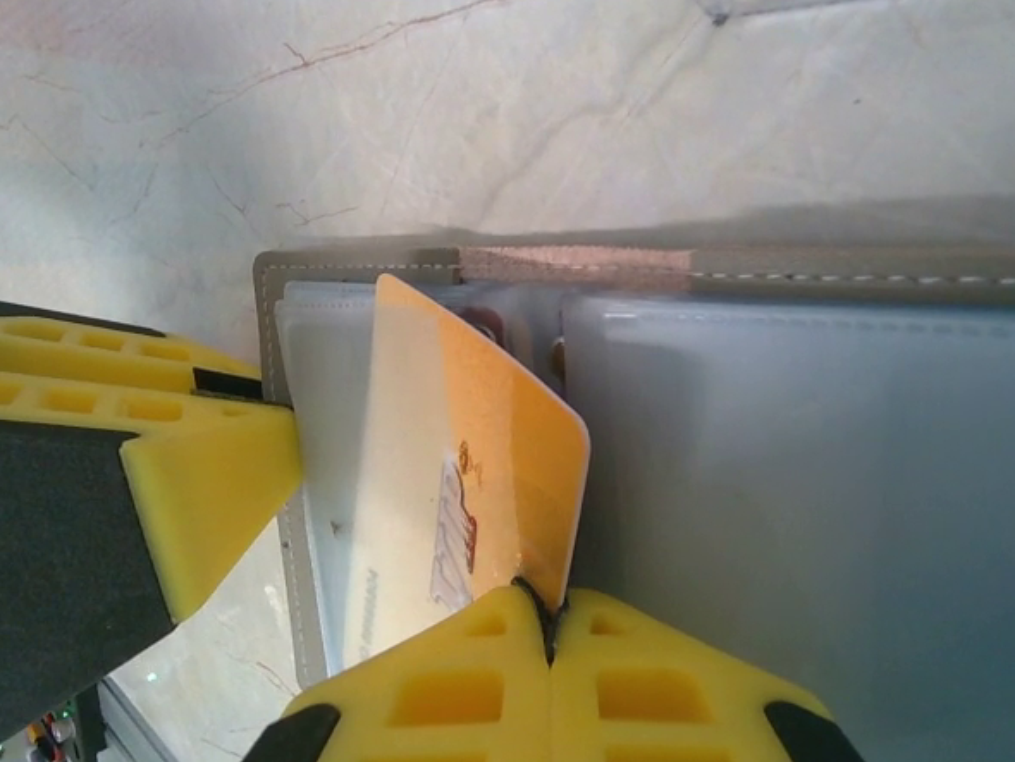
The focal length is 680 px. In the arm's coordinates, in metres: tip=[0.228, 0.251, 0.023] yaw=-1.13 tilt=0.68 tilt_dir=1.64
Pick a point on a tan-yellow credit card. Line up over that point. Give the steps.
Tan-yellow credit card: pixel (463, 460)
Spot straight below the gripper: (612, 581)
Error right in the image ≈ -0.020 m
Error up in the image ≈ 0.019 m
Image right, in the arm's axes = (cos(yaw), sin(yaw)) = (cos(-1.13), sin(-1.13)) = (0.427, -0.904)
Image up, in the arm's axes = (-sin(yaw), cos(yaw)) = (0.904, 0.427)
Move = error right × image right + error up × image up = -0.020 × (0.427, -0.904) + 0.019 × (0.904, 0.427) = (0.009, 0.026) m
Target = tip + move = (0.228, 0.251) + (0.009, 0.026) = (0.237, 0.277) m
Length of the move = √(0.009² + 0.026²) = 0.028 m
Lined up before moving (within 0.02 m)? 0.028 ≥ 0.02, so no
